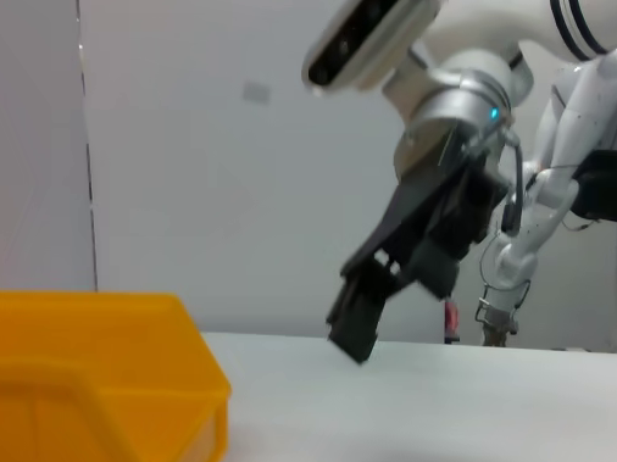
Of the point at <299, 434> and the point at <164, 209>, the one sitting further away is the point at <164, 209>.
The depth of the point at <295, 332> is 84.2 cm.
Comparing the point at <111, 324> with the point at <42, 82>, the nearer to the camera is the point at <111, 324>.
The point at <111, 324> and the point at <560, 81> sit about 174.7 cm from each other.
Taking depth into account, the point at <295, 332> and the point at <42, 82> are 38.1 cm apart.
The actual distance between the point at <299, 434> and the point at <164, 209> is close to 38.0 cm.
